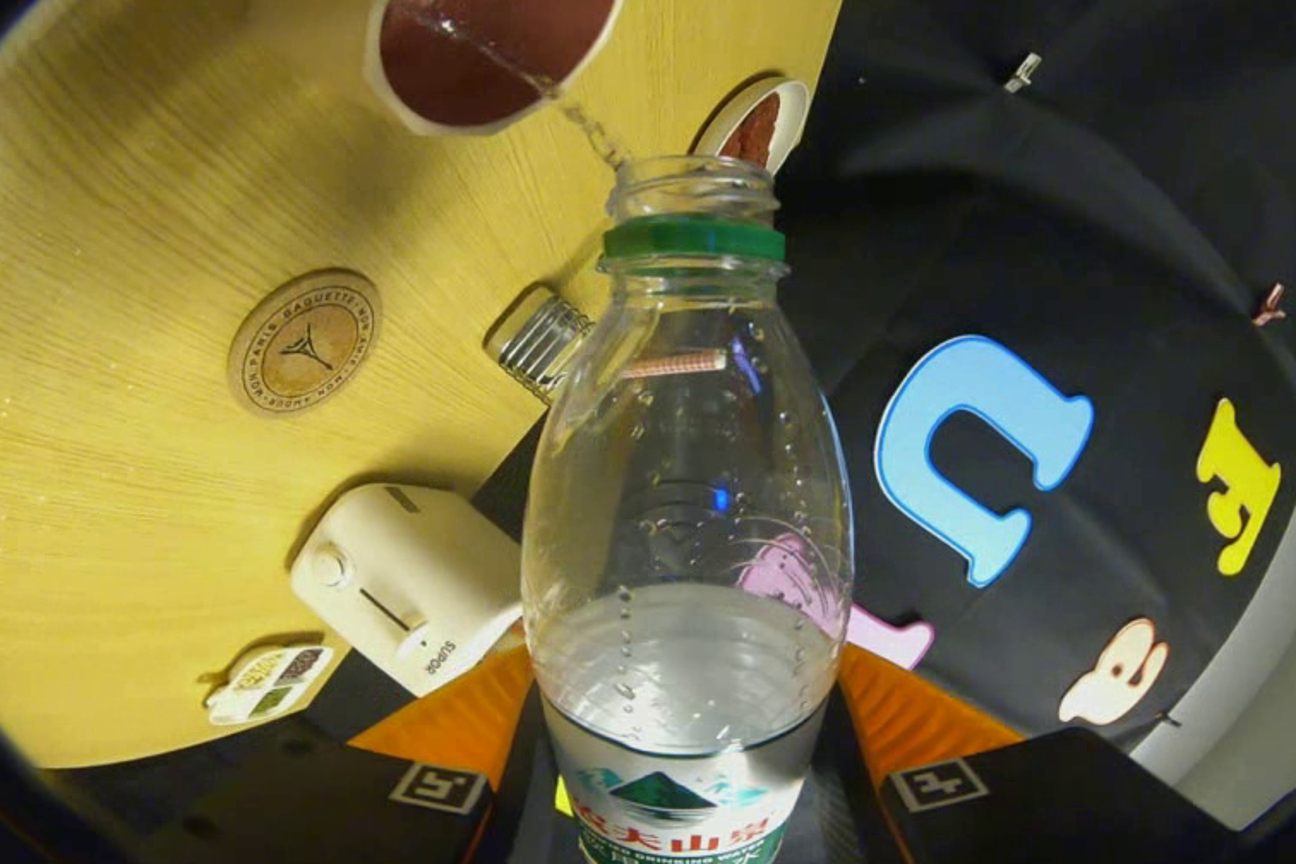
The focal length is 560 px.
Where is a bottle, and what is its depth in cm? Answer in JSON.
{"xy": [684, 520], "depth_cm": 8.7}
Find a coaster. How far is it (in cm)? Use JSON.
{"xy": [307, 342], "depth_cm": 24.3}
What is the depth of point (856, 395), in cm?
68.0
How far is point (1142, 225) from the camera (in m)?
0.704
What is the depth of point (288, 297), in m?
0.215
